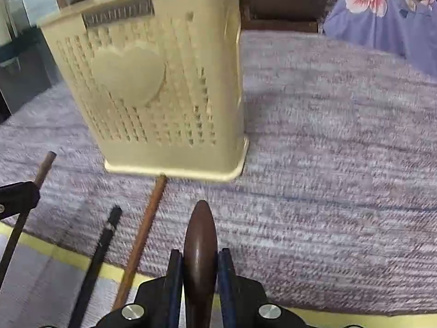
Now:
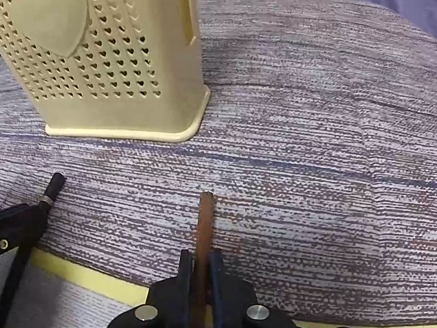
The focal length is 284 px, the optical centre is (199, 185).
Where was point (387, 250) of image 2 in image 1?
[391, 260]
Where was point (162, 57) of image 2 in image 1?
[221, 115]
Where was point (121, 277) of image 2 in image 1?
hidden
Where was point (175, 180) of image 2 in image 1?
[226, 211]
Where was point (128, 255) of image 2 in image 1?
hidden
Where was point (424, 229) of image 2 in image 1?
[420, 243]
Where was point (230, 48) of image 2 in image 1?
[261, 101]
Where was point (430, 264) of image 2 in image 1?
[426, 269]
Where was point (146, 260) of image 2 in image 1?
hidden
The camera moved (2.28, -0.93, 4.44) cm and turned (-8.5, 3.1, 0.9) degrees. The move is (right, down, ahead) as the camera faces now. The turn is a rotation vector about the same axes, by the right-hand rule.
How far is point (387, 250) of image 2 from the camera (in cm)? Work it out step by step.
Same point in image 1: (391, 260)
Lens distortion: too large to triangulate
Depth by eye ~ 11.9 cm
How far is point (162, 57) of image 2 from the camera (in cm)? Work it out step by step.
Same point in image 1: (221, 115)
Lens distortion: too large to triangulate
Depth by eye ~ 13.6 cm
